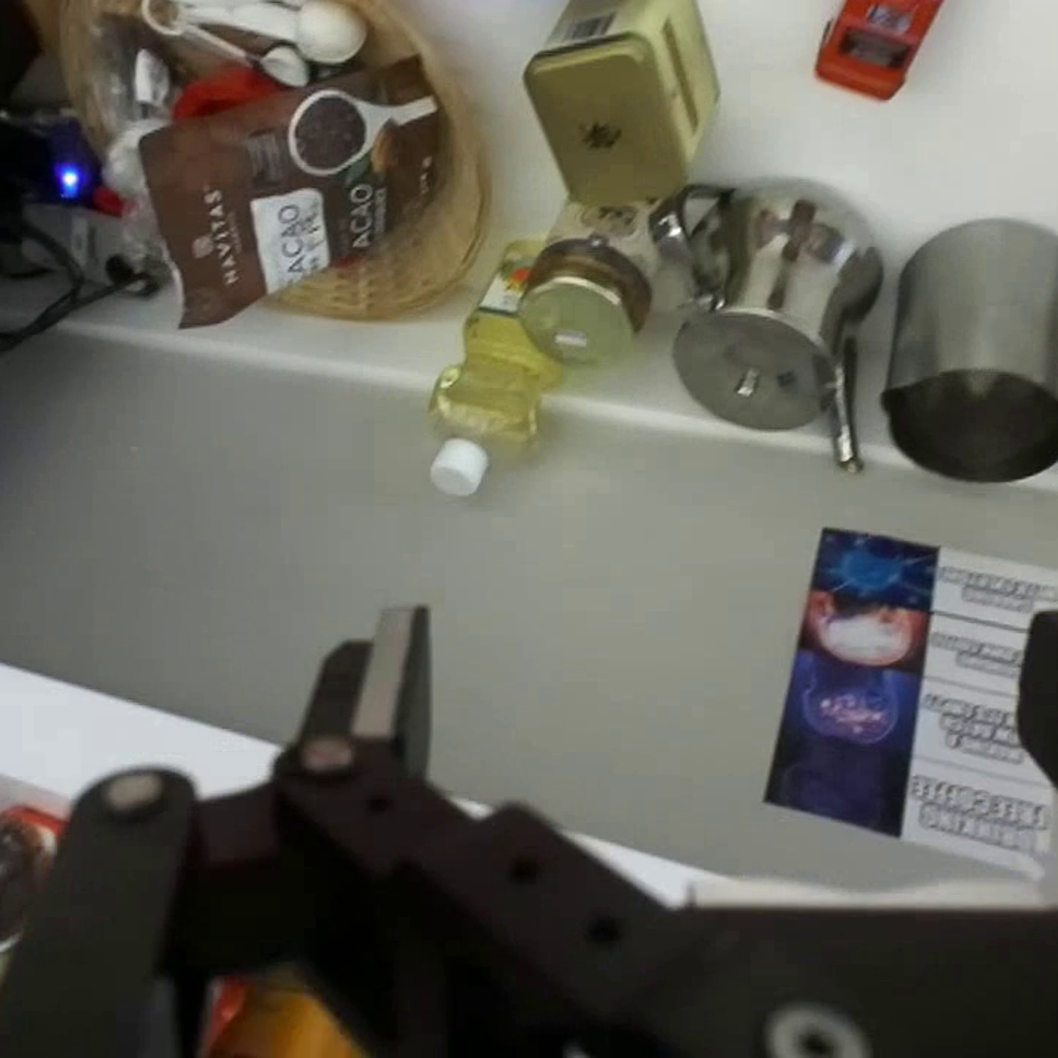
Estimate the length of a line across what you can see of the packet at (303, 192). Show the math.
Actual size ≈ 10.7 cm
Edges: (276, 95), (325, 267)
Size in pixels = sqrt((325 - 276)^2 + (267 - 95)^2) = 179 px
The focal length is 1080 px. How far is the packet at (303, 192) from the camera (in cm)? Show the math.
Depth = focal length * actual size / size in pixels = 1080 * 10.7 / 179 = 64.6 cm
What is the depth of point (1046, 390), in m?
0.560
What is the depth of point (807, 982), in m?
0.077
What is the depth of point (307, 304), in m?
0.859
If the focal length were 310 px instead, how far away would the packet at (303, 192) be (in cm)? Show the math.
Depth = focal length * actual size / size in pixels = 310 * 10.7 / 179 = 18.5 cm
